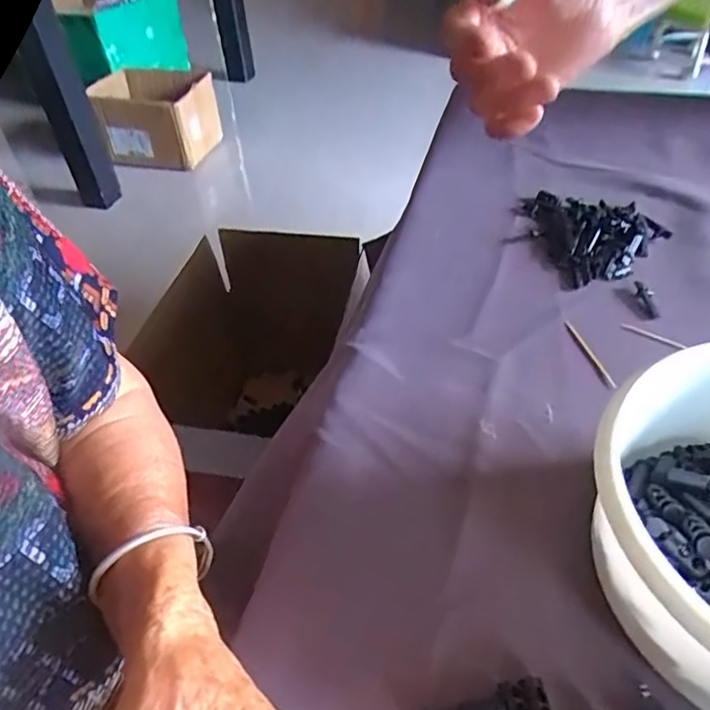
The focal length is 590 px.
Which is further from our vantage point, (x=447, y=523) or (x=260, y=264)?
(x=260, y=264)

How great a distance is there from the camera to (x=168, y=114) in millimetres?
1476

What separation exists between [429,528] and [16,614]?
0.187m

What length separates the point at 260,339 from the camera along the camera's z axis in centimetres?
103.4

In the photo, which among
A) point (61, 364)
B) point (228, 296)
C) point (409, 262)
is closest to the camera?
point (61, 364)

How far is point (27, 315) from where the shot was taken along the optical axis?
0.864 ft

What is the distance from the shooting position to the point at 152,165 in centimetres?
156.7

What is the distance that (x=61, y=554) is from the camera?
249mm

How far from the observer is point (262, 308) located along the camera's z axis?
1.004 m

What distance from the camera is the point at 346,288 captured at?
90.4 centimetres

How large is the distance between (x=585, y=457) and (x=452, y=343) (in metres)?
0.116

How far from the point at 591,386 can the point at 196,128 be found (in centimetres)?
146.3

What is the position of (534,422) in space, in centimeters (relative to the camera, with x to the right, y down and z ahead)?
(10.2, 3.9, 33.4)

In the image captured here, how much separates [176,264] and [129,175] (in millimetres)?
267

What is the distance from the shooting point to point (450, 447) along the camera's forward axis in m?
0.330

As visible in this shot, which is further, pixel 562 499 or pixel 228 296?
pixel 228 296

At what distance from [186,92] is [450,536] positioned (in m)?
1.515

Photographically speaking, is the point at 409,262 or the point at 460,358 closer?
the point at 460,358

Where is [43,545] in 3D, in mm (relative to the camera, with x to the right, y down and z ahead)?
(-130, 79, 244)

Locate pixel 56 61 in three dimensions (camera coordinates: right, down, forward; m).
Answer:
(-0.621, -0.611, 1.219)

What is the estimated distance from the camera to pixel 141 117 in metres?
1.491

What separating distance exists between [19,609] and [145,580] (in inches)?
2.17

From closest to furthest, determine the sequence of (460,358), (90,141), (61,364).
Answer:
(61,364), (460,358), (90,141)
